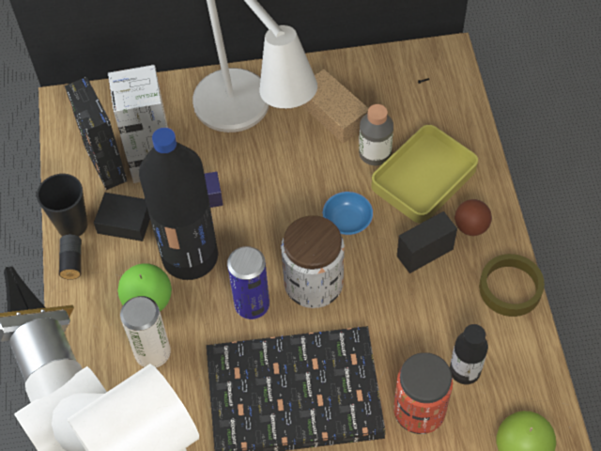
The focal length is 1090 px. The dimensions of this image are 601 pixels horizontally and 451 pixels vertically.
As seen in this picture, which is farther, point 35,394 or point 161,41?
point 161,41

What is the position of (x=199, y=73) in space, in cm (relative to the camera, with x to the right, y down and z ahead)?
(-17.3, -26.0, 187.1)

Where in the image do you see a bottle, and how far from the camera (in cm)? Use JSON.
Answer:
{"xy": [376, 135], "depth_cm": 169.8}

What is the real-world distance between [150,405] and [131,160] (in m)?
0.651

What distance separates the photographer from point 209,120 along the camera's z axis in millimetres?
1797

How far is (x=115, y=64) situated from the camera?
1.929m

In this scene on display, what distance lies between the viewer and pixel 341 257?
1.550 meters

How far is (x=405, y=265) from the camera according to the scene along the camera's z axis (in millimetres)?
1659

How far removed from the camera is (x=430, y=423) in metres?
1.489

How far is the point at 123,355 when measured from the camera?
5.251ft

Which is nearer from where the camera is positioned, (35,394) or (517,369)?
(35,394)

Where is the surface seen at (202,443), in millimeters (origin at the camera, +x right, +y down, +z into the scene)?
(-137, 306, 1528)

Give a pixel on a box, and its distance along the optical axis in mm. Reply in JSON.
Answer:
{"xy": [96, 132], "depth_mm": 1626}

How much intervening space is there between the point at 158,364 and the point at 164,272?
0.135 meters

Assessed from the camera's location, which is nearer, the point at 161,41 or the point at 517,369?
the point at 517,369

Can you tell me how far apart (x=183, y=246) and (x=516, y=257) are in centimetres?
49.8

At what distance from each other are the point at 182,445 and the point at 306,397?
39.8 centimetres

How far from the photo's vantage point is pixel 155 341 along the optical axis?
152.0 cm

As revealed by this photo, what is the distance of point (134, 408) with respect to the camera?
3.703 ft
